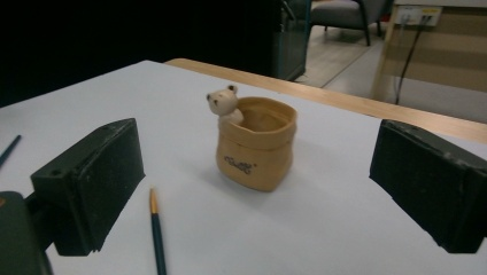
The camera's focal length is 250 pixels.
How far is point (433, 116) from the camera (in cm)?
40.1
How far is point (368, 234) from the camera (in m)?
0.216
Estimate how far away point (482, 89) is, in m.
1.163
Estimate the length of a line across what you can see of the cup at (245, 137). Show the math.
Actual span: about 9.4 cm
Edge pixels: (231, 179), (260, 98)
Span in the image = sqrt((260 - 231)^2 + (179 - 98)^2) = 86 px
